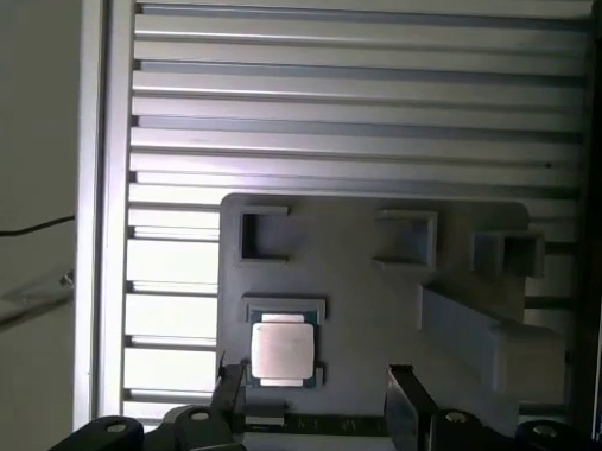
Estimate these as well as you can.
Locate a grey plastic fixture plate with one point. <362, 317>
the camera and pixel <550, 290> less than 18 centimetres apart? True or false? False
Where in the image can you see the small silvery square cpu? <282, 350>
